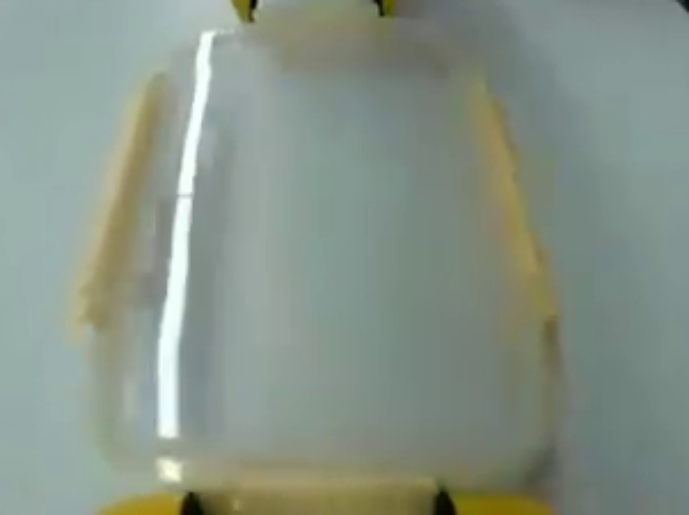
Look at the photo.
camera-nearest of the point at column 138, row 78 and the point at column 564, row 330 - the point at column 564, row 330
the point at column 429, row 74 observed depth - 206 mm
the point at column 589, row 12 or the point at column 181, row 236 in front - the point at column 181, row 236
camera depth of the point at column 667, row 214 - 203 mm
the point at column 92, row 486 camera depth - 152 mm
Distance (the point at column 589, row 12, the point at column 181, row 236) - 320 mm
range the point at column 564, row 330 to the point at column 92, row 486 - 195 mm
